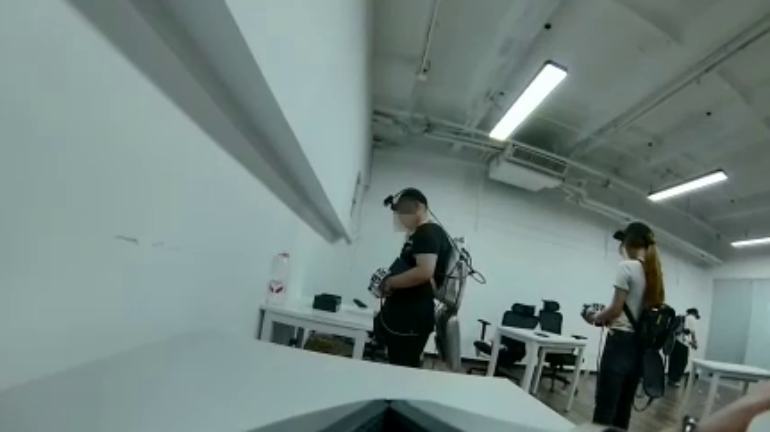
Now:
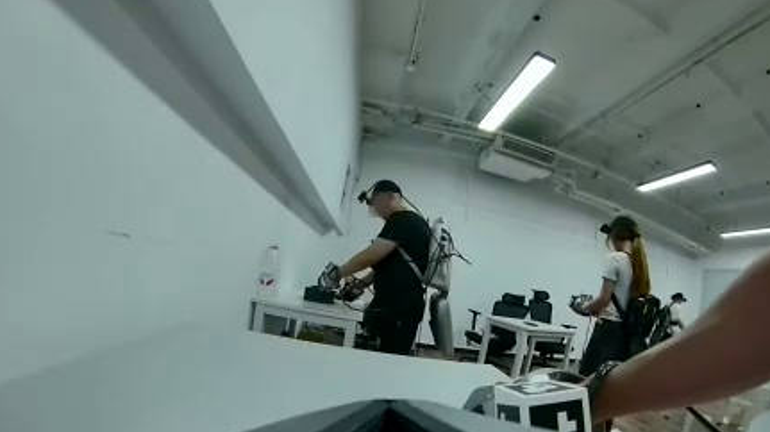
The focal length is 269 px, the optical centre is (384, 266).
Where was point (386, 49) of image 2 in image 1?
[398, 57]
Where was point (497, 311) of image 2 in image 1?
[507, 321]
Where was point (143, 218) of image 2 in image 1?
[152, 223]
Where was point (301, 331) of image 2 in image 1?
[308, 339]
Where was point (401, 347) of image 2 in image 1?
[410, 358]
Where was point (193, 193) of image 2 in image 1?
[204, 198]
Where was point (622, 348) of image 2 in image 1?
[635, 360]
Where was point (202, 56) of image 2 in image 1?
[216, 59]
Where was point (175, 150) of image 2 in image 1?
[187, 154]
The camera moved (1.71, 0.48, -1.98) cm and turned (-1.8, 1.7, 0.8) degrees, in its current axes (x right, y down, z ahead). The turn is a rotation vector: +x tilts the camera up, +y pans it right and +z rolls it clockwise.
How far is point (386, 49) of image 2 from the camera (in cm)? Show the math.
Same point in image 1: (398, 57)
Lens distortion: too large to triangulate
Estimated depth: about 216.9 cm
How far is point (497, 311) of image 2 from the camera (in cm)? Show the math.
Same point in image 1: (507, 321)
Lens distortion: small
With the camera's turn undone = (507, 321) rotated by (1.8, -1.7, -0.8) degrees = (497, 310)
Shift in y = 310 - 311 = -1 px, too small to triangulate
Estimated depth: about 345.7 cm
